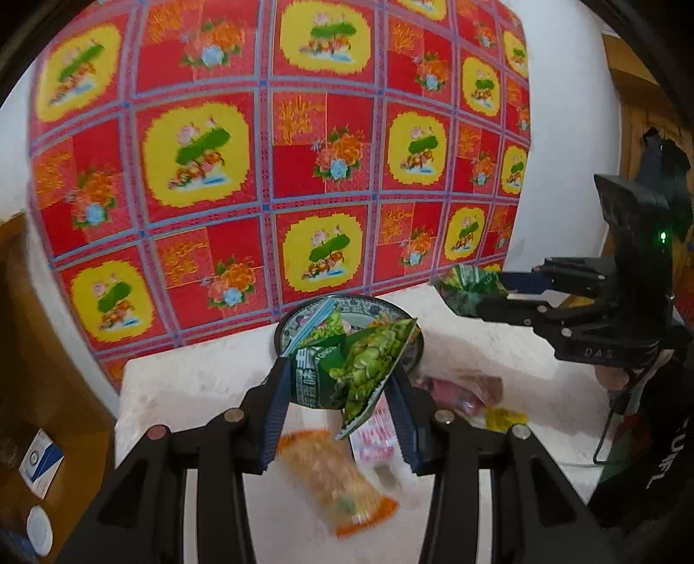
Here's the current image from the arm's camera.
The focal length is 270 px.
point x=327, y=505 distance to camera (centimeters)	14.3
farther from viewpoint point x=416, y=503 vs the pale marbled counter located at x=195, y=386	pale marbled counter located at x=195, y=386
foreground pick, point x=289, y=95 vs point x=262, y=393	point x=262, y=393
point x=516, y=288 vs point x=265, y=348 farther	point x=265, y=348
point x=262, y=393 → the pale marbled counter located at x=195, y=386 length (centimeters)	21.3
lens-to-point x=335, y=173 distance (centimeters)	30.0
